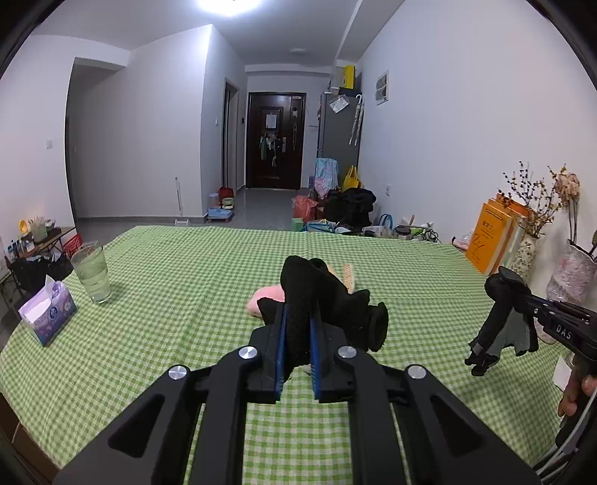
- What's the z-distance of the green checked tablecloth at 168,298 from the camera?
- 0.40 m
- Tell me how far into the scene the black knit glove at 328,305 sits, measured from the camera.
- 0.11 m
- What is the distance between the camera and the spot at 212,196?
- 2.92 m
- Depth check: which is nearer the camera, the spot at 270,146 or the spot at 169,269?
- the spot at 169,269
